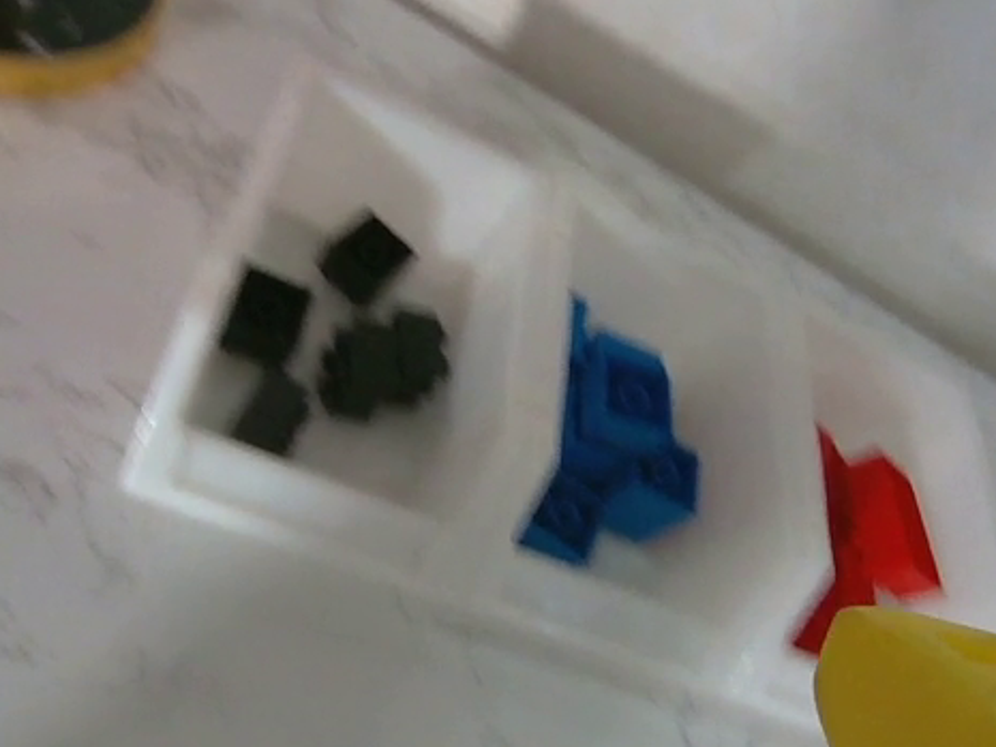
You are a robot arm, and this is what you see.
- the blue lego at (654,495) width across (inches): 1.8
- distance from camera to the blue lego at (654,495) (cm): 34.4
